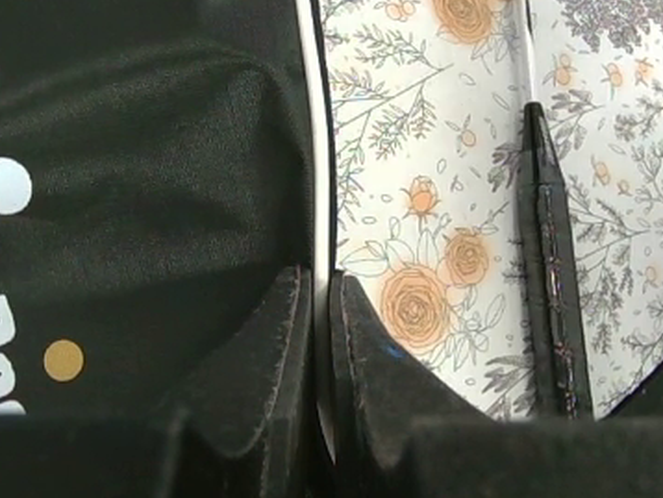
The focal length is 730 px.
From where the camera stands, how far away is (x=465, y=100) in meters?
0.384

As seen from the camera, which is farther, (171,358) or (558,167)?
(558,167)

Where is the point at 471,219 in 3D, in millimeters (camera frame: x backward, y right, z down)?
(-373, 72, -15)

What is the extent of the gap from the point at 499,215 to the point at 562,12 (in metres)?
0.146

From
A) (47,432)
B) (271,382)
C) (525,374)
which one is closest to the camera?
(47,432)

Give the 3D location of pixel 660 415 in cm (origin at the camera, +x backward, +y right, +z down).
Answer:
(-42.1, 18.8, 9.5)

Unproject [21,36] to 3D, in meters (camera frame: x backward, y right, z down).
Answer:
(-0.161, -0.070, -0.048)

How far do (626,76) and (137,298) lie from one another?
39.2 cm

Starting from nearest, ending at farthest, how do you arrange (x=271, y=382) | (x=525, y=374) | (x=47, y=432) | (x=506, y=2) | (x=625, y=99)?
(x=47, y=432), (x=271, y=382), (x=525, y=374), (x=506, y=2), (x=625, y=99)

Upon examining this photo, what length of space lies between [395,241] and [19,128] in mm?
215

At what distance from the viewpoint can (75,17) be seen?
16.1 centimetres

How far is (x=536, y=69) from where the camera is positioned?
1.357ft

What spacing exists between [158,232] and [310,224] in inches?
1.40

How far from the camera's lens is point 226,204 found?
15.6cm

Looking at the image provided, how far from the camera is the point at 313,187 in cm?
14.6

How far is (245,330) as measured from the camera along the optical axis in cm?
11.1

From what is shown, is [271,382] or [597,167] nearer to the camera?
[271,382]

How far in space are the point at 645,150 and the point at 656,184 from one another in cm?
2.2

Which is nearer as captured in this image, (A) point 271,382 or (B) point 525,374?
(A) point 271,382

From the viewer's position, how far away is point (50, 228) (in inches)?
6.25

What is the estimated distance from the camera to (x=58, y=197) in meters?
0.159

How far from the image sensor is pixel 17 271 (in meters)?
0.158

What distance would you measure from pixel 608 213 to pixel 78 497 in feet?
1.406
